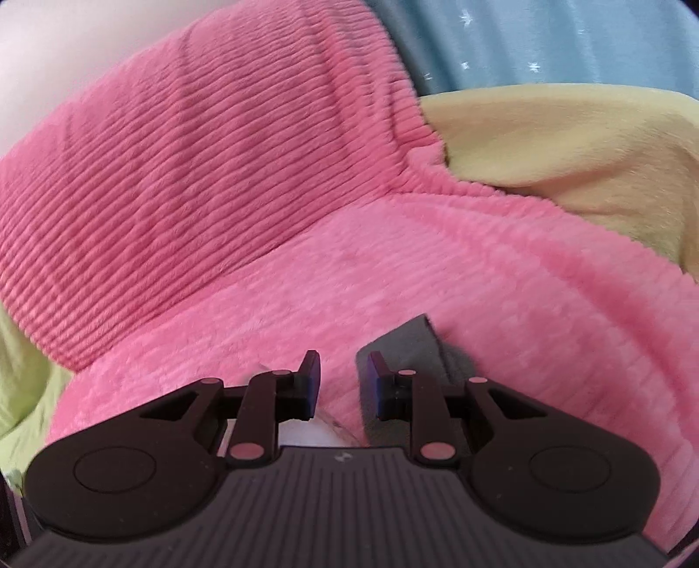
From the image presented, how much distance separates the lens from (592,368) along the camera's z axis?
0.16m

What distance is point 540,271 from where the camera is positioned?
0.823 feet

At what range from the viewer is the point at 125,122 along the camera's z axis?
368 millimetres

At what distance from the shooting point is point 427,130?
1.532 feet

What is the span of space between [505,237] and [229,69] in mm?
451

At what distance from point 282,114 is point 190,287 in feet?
1.01

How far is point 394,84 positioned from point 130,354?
601mm

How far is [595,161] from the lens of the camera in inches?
9.32

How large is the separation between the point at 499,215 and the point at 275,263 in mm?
321

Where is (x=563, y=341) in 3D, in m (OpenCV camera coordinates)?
(0.158, 0.045, 0.190)

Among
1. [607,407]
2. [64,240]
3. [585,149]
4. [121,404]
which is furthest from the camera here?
[64,240]

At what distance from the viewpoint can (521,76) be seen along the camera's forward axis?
37.2 centimetres

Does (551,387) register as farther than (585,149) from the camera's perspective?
No

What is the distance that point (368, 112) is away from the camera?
47.1cm

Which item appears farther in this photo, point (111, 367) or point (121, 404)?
point (111, 367)

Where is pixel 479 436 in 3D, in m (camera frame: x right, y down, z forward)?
(0.033, 0.038, 0.067)

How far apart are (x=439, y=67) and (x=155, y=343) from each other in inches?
26.22

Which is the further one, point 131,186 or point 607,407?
point 131,186

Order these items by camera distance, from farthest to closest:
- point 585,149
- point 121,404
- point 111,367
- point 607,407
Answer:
1. point 111,367
2. point 121,404
3. point 585,149
4. point 607,407

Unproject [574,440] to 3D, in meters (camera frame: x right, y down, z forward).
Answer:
(0.049, 0.034, 0.049)

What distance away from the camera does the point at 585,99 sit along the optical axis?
0.21m

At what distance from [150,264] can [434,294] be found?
0.41m

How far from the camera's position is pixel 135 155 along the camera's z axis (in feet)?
1.26
